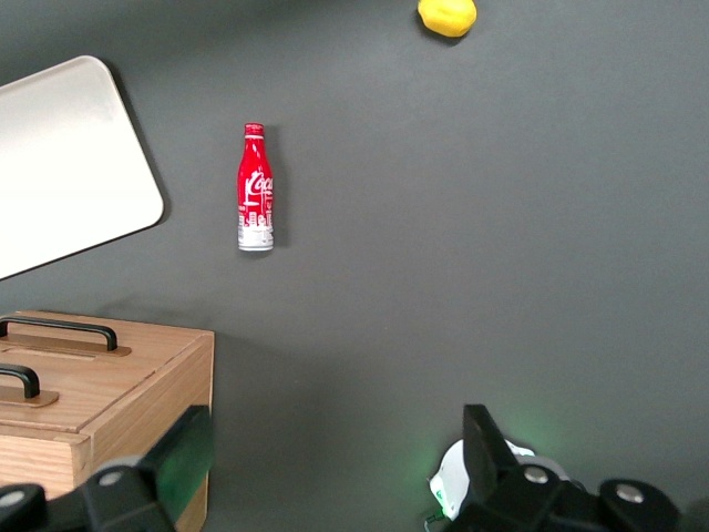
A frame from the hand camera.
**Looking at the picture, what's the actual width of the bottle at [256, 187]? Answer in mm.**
About 50 millimeters.

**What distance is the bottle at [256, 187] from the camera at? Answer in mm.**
About 609 millimeters.

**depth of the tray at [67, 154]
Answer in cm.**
About 66.2 centimeters.

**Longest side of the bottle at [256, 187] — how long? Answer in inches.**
About 7.2 inches.

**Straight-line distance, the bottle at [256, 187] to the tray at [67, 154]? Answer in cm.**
About 32.2 centimeters.

